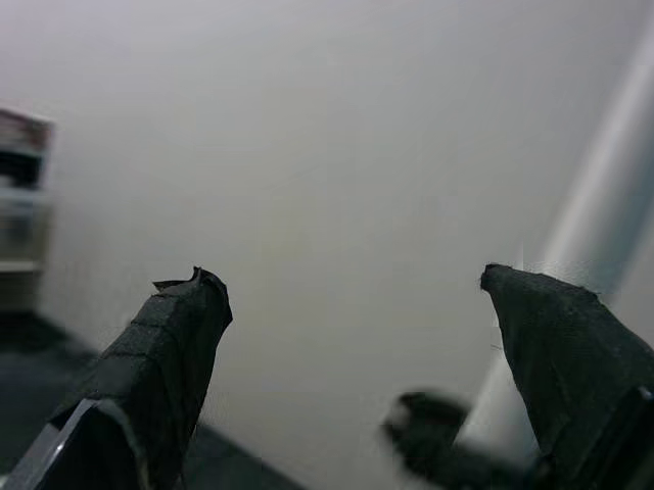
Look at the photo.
Judging by depth only, is the surface at column 626, row 464 nearer to the viewer than the surface at column 119, row 236? Yes.
Depth difference? the surface at column 28, row 121 vs. the surface at column 584, row 396. 81.1 cm.
distance from camera to the surface at column 92, row 240? 81.2 cm.
Let me know the depth of the surface at column 64, row 259. 84.0 cm.
How far apart, point to point, are the surface at column 28, row 121 and the surface at column 119, row 236? 35.6 cm.
Please tell me the depth of the surface at column 53, row 243 as seen from the camera. 83.4 cm.
